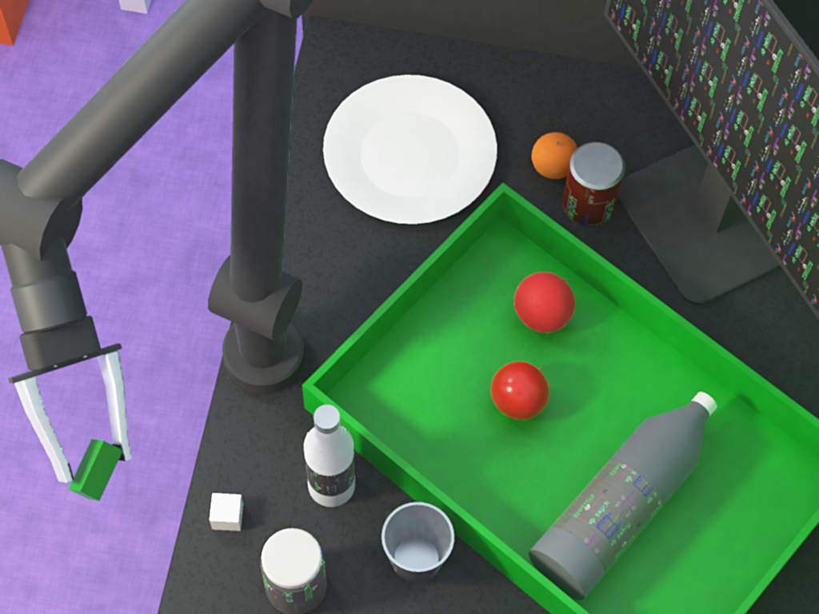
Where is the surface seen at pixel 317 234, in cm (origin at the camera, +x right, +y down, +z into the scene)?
(-12.7, -10.0, 230.0)

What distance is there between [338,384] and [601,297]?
378 mm

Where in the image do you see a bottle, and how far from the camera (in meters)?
[622, 499], 2.043 meters

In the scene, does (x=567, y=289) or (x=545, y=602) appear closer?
(x=545, y=602)

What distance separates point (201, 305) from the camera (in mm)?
3008

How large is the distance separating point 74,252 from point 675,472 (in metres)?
1.395

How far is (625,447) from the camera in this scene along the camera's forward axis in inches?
82.42

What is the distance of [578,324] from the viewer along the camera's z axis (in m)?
2.243

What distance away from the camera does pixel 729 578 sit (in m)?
2.091

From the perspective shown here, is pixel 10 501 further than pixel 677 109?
Yes

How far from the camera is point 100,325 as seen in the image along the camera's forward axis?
2987mm

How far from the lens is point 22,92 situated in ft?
10.503

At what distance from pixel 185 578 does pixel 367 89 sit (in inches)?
29.52

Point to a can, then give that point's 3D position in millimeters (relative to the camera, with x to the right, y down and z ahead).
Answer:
[593,184], at (245, -164, 2216)

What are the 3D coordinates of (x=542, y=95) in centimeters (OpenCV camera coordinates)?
(19.3, -30.6, 240.7)

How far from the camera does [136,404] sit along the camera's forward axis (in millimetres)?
2921

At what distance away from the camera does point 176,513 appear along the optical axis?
2834mm

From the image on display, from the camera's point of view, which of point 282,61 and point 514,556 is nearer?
point 282,61

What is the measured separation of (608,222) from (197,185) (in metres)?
1.053
